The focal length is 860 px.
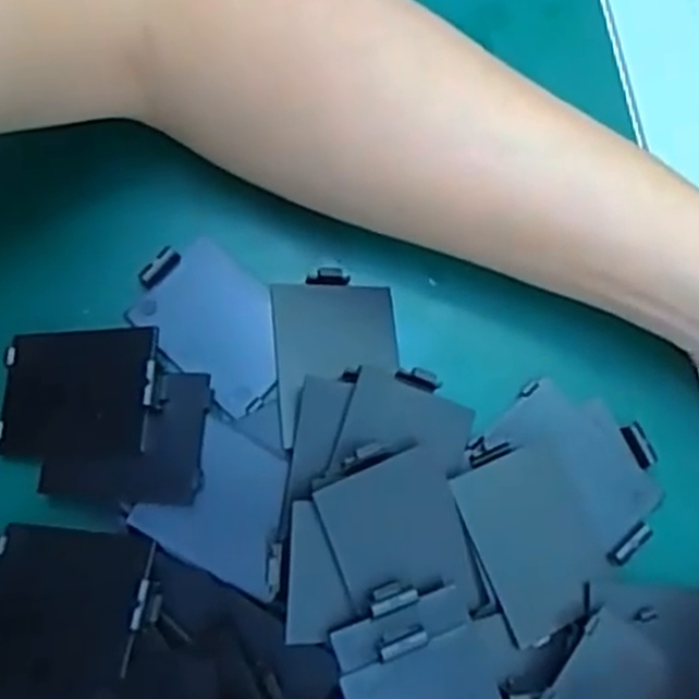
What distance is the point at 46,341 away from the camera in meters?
0.32

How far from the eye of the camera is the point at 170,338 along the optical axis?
330 mm

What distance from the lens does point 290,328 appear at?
1.002ft

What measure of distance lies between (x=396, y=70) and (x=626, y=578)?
0.612 feet

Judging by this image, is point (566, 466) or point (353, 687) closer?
point (353, 687)

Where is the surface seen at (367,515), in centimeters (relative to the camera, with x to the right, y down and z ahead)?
(0.6, 5.5, 28.2)

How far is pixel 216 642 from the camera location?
0.28 metres

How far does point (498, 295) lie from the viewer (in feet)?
1.04

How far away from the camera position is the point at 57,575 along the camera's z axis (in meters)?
0.29

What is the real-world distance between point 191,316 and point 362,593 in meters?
0.12

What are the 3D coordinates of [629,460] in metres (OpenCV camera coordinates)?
(0.101, 0.040, 0.311)

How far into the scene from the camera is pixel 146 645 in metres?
0.29

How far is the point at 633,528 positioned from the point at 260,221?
17.6cm

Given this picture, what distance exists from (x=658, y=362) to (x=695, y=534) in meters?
0.06

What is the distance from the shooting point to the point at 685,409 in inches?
12.46

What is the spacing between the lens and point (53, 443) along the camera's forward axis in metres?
0.30

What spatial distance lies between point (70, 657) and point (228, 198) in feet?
0.56

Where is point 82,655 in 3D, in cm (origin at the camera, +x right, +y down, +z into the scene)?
(-8.8, 10.1, 28.1)

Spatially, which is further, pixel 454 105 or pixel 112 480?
pixel 112 480

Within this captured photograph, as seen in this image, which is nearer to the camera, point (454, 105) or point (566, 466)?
point (454, 105)

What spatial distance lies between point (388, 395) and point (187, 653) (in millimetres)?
108
